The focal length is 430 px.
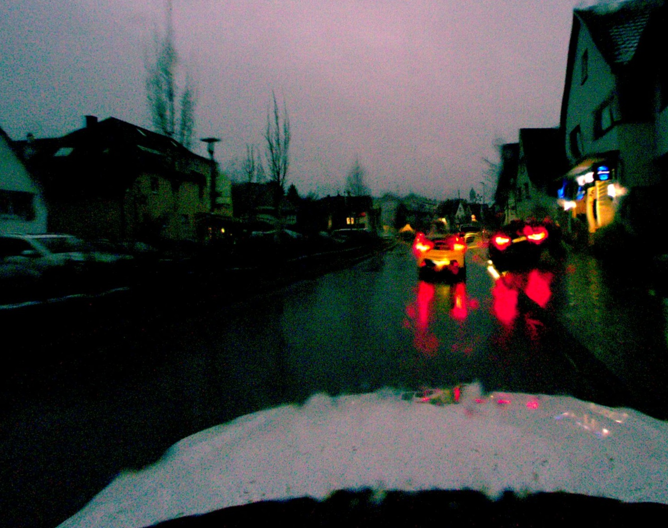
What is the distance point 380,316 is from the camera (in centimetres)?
775

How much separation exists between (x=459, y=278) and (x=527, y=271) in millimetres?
2285

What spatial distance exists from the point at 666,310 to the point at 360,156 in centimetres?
2895

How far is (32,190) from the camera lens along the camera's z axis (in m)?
24.4

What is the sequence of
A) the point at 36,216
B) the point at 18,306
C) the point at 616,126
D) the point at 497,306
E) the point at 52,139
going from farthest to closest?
the point at 52,139
the point at 36,216
the point at 616,126
the point at 497,306
the point at 18,306

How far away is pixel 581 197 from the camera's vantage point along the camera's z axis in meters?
19.7

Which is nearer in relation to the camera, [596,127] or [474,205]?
[596,127]

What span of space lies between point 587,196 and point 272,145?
528 inches

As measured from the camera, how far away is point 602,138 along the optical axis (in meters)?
14.4

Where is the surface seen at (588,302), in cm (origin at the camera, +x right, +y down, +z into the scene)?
(485, 77, 756)

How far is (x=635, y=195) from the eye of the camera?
12.3m

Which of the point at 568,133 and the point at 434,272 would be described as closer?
the point at 434,272

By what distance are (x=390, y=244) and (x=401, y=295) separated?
31.7m

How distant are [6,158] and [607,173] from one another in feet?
85.1

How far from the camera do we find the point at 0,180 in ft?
75.6

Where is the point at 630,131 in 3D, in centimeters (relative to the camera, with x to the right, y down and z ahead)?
(979, -428, 1242)

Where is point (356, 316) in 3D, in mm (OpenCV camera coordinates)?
(452, 915, 7877)

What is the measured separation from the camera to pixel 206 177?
1537cm

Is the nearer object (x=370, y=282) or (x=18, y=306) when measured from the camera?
(x=18, y=306)

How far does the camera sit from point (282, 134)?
56.5 feet

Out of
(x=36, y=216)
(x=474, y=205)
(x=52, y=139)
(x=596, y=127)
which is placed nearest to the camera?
(x=596, y=127)

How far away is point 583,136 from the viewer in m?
16.9

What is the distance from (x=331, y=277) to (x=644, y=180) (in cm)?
1097
